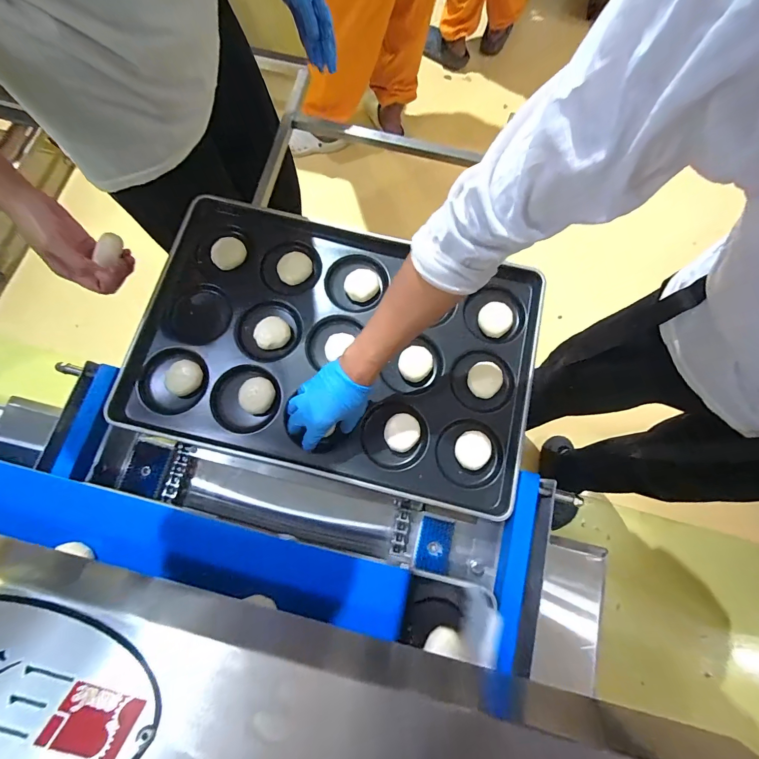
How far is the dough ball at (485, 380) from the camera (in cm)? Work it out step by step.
Opposite edges: (485, 361), (485, 399)
Actual size ≈ 6.1 cm
Apparent size = 399 - 361 = 38 px
Focal length ≈ 360 px
Distance from the camera = focal length * actual size / apparent size = 360 * 6.1 / 38 = 57.8 cm
